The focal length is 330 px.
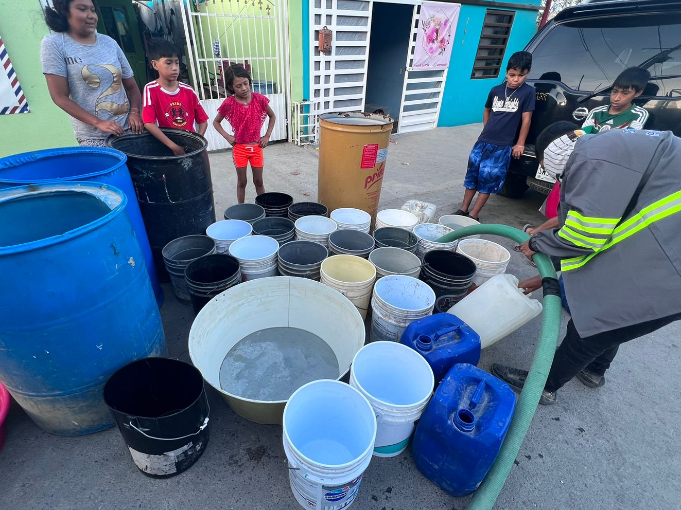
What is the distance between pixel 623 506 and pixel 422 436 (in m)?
1.06

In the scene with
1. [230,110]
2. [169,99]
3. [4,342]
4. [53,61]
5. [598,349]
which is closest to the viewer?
[4,342]

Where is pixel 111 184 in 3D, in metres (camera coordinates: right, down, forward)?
(-1.43, -0.44, 1.96)

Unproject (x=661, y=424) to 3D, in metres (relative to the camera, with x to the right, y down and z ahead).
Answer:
(1.93, 1.03, 2.18)

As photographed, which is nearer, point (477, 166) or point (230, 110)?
point (230, 110)

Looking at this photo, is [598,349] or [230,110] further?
[230,110]

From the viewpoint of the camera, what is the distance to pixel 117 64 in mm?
2628

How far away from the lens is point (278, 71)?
6.14 meters

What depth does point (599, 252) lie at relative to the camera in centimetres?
182

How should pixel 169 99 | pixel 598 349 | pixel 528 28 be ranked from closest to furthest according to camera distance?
pixel 598 349
pixel 169 99
pixel 528 28

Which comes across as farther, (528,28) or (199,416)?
(528,28)

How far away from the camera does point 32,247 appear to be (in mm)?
1177

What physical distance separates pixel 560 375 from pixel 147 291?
2.47 m

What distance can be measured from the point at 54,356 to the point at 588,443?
9.33ft

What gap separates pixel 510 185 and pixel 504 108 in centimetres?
155

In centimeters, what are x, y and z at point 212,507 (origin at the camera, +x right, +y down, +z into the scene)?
(-62, 121, 153)

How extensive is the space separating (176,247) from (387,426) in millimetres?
2037

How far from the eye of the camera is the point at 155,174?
93.2 inches

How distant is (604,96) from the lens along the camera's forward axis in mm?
3629

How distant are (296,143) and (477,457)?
637 centimetres

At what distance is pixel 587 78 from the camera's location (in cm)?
379

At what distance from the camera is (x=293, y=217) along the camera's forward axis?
314 centimetres

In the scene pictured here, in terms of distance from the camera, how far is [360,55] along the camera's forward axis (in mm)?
6818
